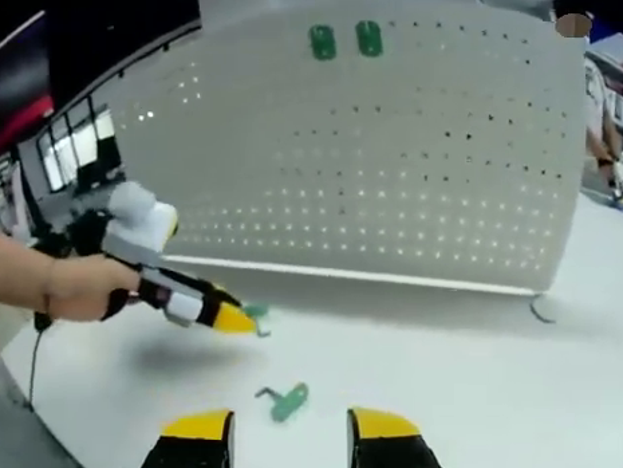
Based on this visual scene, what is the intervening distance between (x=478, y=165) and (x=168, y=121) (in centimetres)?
42.7

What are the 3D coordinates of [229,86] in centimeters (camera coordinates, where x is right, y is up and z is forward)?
(-10.1, 19.7, 32.6)

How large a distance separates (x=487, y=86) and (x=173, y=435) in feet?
1.221

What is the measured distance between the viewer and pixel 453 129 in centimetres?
27.4

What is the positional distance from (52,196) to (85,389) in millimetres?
5439

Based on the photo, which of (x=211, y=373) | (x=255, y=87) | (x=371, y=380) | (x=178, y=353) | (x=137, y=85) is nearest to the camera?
(x=371, y=380)

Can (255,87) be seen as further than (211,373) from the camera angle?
Yes

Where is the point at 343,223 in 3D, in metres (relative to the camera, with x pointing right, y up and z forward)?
(0.042, 0.014, 0.372)

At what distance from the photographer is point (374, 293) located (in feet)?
1.212

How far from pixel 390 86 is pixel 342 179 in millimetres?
129

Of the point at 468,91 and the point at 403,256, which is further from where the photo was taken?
the point at 403,256

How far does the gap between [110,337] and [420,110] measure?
509 millimetres

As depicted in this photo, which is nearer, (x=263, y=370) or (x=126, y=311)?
(x=263, y=370)

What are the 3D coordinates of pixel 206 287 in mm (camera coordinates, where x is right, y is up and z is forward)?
(-115, -57, 293)

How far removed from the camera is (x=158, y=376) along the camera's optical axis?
265 millimetres

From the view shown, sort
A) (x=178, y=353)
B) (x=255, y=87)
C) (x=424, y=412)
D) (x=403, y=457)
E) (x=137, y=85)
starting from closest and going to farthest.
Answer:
(x=403, y=457)
(x=424, y=412)
(x=178, y=353)
(x=255, y=87)
(x=137, y=85)

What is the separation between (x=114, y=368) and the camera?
0.891 ft

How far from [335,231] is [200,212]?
222mm

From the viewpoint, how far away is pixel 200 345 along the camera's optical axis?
12.16 inches

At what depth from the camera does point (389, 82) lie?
0.274 meters

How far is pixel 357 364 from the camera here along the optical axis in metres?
0.268

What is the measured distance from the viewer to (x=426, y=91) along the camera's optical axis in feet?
0.870

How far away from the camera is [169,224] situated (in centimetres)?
25.7
